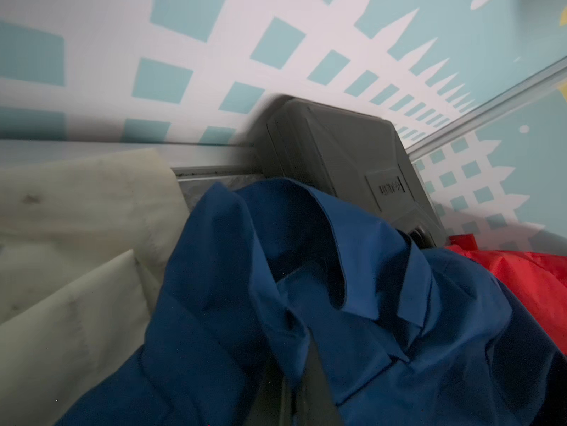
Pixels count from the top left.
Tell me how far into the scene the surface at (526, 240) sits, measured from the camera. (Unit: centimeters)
roughly 48 centimeters
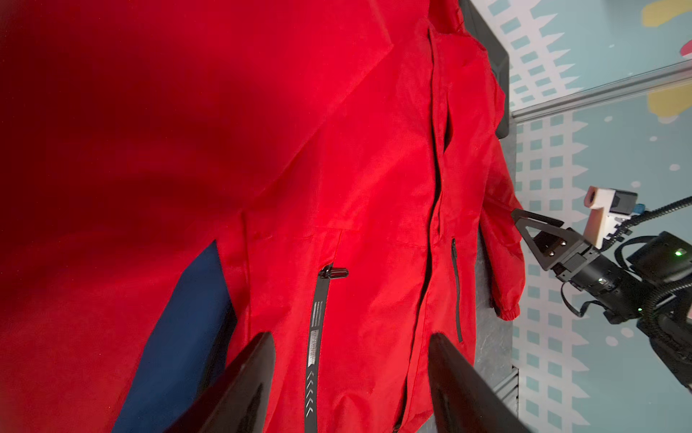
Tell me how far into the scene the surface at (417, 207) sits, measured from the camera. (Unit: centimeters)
roughly 28 centimeters
